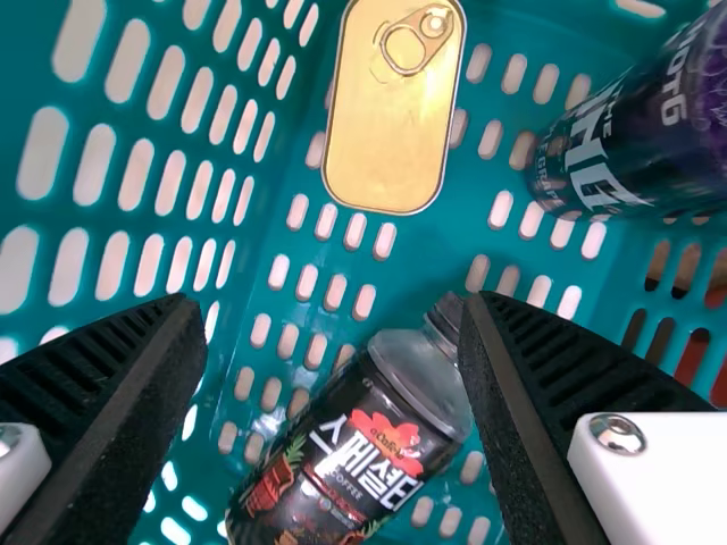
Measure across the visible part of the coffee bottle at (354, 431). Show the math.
Physical span ≈ 6.2 cm
Opposite edges: (317, 396), (417, 491)
Apparent span = √((417 − 317)² + (491 − 396)²) = 138 px
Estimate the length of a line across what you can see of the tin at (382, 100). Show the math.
Physical span ≈ 5.6 cm
Opposite edges: (331, 93), (453, 112)
Apparent span = √((453 − 331)² + (112 − 93)²) = 123 px
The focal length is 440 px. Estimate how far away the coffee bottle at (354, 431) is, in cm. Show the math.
Depth = focal length × physical span ÷ apparent span = 440 × 6.2 ÷ 138 = 19.8 cm
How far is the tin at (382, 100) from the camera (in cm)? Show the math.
Depth = focal length × physical span ÷ apparent span = 440 × 5.6 ÷ 123 = 20.0 cm
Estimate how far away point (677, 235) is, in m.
0.202
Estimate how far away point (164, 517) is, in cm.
23.1
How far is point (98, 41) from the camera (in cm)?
12.3
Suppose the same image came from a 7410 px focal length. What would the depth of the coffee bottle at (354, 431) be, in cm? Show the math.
Depth = focal length × physical span ÷ apparent span = 7410 × 6.2 ÷ 138 = 332.9 cm
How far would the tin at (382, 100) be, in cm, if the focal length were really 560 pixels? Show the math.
Depth = focal length × physical span ÷ apparent span = 560 × 5.6 ÷ 123 = 25.5 cm
